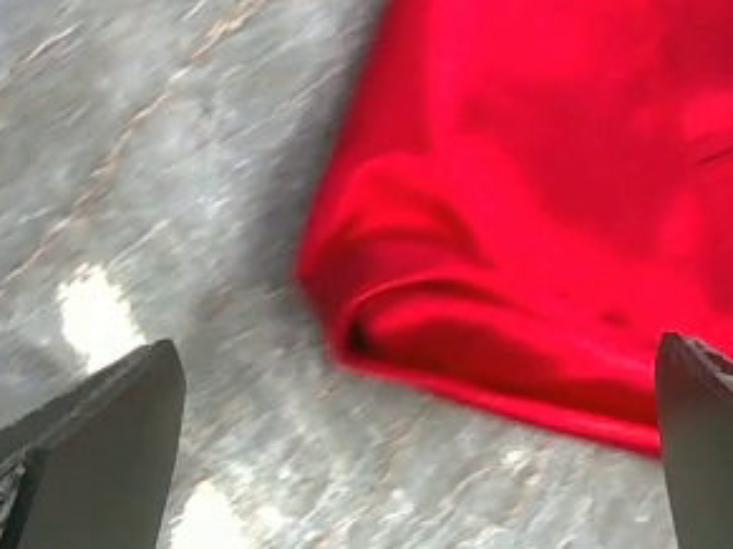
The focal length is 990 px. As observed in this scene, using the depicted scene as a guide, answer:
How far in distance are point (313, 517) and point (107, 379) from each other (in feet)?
0.277

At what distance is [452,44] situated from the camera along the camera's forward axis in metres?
0.220

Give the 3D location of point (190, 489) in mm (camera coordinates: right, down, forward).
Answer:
(-33, 40, 188)

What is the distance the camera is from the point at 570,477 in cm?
23.9

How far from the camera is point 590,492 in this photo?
0.794ft

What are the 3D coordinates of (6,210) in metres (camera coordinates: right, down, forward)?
(-0.062, -0.011, 0.173)

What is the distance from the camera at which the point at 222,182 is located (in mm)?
194

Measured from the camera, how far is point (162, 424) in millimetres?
142

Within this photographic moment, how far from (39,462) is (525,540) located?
15.4cm

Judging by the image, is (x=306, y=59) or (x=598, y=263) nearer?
(x=306, y=59)

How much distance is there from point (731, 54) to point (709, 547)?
19.0cm

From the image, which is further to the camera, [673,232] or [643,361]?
[673,232]

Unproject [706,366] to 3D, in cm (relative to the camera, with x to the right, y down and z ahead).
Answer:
(4.4, 1.2, 12.7)

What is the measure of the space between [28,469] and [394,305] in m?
0.106

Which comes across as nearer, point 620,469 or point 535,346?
point 535,346

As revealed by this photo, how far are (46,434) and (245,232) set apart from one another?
9.3cm

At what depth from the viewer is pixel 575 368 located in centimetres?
22.1

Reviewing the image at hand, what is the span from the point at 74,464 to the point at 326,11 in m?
0.128

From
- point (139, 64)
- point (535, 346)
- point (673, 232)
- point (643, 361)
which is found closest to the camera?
point (139, 64)

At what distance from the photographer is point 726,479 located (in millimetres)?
113

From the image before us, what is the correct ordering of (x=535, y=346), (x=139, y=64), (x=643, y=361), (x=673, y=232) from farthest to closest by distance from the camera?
(x=673, y=232) > (x=643, y=361) > (x=535, y=346) > (x=139, y=64)

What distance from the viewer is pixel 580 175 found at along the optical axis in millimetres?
242

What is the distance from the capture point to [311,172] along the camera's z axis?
0.672ft
